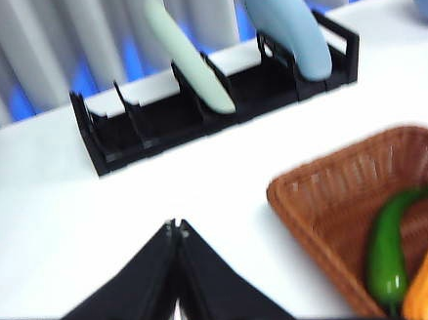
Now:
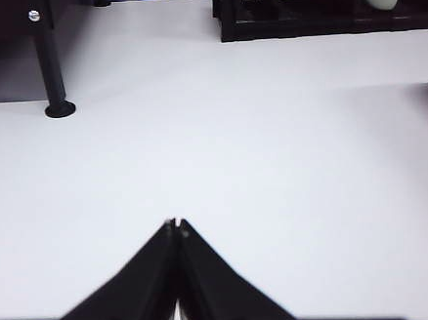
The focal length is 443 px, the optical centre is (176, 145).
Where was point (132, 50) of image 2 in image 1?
[18, 210]
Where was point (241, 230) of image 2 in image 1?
out of view
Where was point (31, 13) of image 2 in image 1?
out of view
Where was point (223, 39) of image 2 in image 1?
[98, 173]
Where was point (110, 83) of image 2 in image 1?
[5, 270]
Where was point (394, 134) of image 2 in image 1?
hidden
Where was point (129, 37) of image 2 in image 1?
[12, 189]
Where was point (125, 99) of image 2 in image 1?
[21, 291]
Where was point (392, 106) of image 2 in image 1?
[244, 240]
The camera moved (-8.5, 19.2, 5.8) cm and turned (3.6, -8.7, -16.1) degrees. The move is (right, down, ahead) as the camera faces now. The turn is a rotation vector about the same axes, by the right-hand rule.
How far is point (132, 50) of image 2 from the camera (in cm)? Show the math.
Match in image 1: (18, 210)
Lens distortion: small
Without the rotation = (18, 210) rotated by (-3.6, 8.7, 16.1) degrees = (74, 199)
Parallax in y = 199 − 50 = 149 px
Pixels from centre = 199 − 145 = 54 px
Depth = (focal length × move down − pixels from centre × move ahead) / parallax = (443 × 19.2 − 54 × 5.8) / 149 = (8505.6 − 313.2) / 149 = 8192.4 / 149 = 55.0 cm
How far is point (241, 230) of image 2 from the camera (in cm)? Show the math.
Match in image 1: out of view, so can't triangulate
Estimated depth ≈ 27.6 cm
